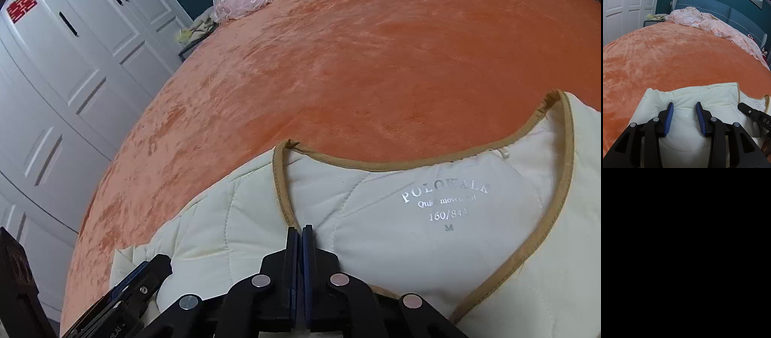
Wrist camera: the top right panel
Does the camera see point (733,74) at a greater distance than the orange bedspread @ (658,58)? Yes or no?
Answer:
yes
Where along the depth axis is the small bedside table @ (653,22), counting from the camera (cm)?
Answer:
96 cm
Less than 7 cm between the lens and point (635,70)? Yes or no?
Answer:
no
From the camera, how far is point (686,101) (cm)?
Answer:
13 cm
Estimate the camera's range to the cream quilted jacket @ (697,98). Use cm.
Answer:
13 cm
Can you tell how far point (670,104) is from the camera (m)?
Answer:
0.11 m
